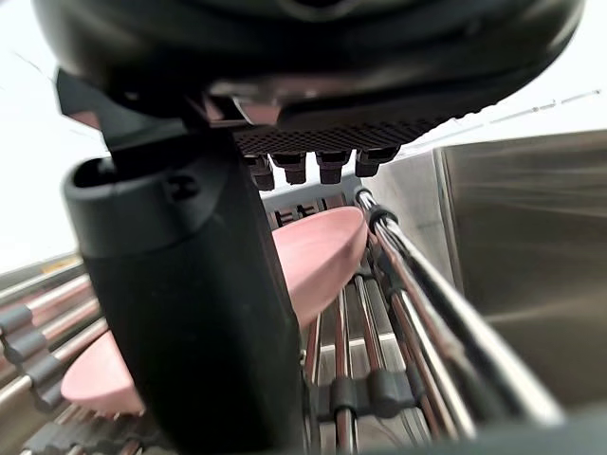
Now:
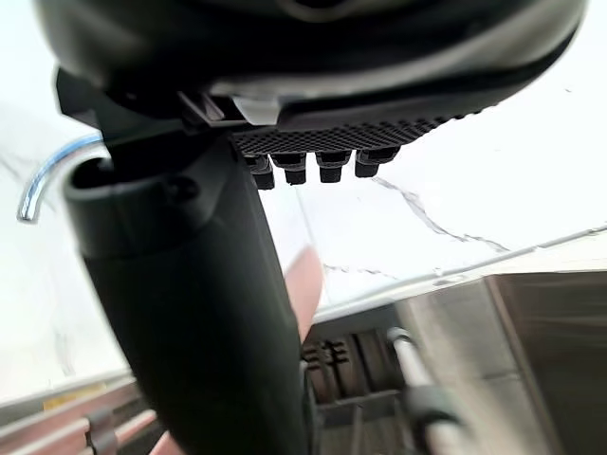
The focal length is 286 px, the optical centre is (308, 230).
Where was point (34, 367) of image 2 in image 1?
[24, 239]
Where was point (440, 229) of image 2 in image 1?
hidden
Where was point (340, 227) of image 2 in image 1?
hidden
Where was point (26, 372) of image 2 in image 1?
[17, 244]
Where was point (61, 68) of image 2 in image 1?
on the gripper
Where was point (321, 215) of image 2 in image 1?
hidden
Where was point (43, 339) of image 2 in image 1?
[25, 214]
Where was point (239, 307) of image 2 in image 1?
on the gripper
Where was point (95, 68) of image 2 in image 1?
on the gripper
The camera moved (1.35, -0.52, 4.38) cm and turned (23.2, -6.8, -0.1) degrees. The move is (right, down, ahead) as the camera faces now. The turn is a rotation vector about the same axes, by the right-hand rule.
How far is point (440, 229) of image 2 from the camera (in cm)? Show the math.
In image 1: hidden, so can't triangulate
Depth by eye ~ 37.9 cm
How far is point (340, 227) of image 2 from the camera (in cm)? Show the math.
In image 1: hidden, so can't triangulate
Depth by eye ~ 40.7 cm
